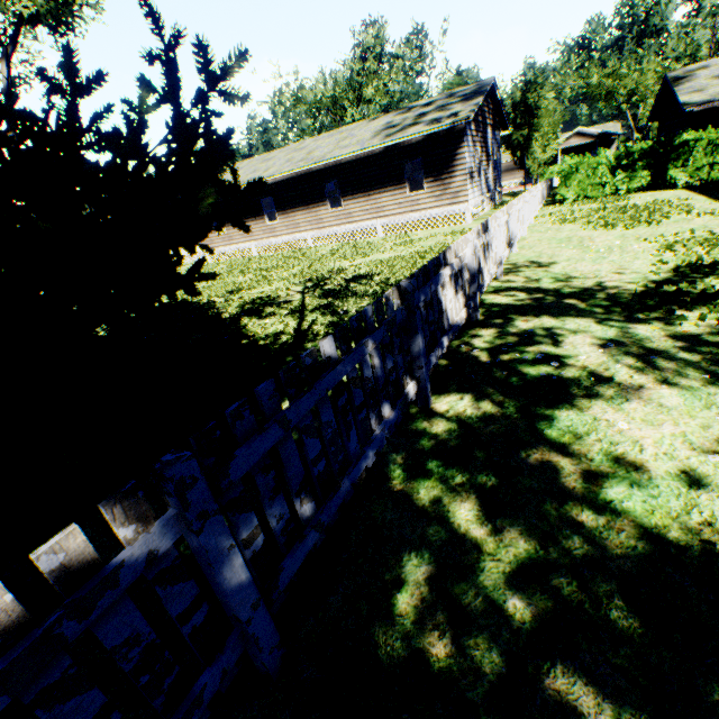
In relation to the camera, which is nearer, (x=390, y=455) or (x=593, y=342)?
(x=390, y=455)

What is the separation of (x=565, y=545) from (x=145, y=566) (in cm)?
235

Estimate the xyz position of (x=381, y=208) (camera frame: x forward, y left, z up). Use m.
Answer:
(19.91, -1.21, 8.37)

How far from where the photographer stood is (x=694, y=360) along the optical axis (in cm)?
382

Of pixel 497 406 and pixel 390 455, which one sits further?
pixel 497 406

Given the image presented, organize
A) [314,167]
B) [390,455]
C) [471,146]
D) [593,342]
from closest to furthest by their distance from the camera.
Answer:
[390,455] → [593,342] → [471,146] → [314,167]

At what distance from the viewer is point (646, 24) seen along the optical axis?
72.5 meters

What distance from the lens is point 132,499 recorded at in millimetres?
1340

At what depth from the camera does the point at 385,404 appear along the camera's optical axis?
322 centimetres

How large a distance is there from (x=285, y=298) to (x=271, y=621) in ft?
32.3

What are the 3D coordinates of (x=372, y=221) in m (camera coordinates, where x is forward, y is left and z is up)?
(20.39, -0.73, 7.81)

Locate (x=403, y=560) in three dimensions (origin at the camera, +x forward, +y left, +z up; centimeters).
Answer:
(242, -30, -135)

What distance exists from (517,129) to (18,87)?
3244cm

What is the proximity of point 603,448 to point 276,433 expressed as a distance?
2674mm

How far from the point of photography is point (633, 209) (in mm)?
12125

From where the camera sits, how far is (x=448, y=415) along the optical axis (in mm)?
3797

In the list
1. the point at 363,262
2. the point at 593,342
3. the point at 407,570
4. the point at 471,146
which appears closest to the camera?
the point at 407,570

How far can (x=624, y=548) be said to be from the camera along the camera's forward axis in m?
2.20

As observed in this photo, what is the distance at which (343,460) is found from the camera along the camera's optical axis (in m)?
2.62

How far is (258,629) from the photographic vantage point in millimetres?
1810

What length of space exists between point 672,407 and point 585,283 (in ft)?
13.5

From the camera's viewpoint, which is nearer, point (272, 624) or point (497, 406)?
point (272, 624)

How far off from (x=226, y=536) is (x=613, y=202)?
1883 centimetres
